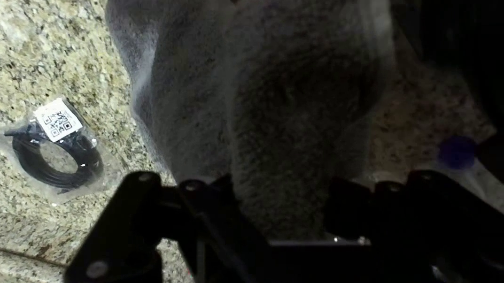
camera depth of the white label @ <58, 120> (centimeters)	48.5
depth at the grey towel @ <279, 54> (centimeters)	11.3
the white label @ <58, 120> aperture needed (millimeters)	46
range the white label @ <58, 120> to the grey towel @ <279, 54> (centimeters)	43.8
